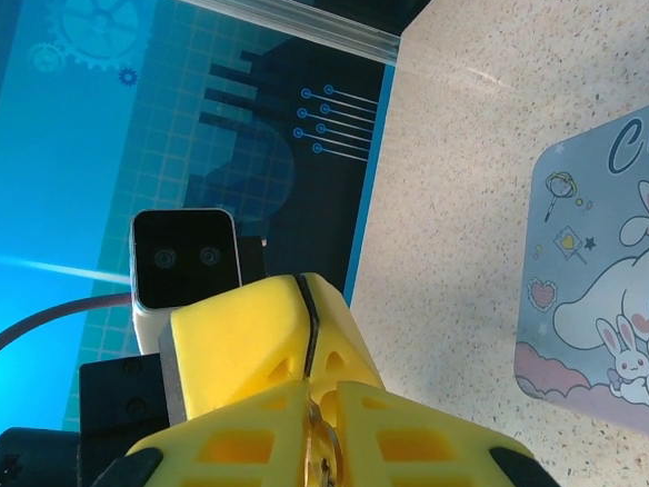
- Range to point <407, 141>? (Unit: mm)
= 624
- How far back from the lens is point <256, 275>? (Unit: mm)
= 193
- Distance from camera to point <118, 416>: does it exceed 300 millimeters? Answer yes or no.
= No
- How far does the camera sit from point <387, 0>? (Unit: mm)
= 697
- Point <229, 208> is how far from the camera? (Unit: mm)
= 745
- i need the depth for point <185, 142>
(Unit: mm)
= 728
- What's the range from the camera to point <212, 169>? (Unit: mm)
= 740
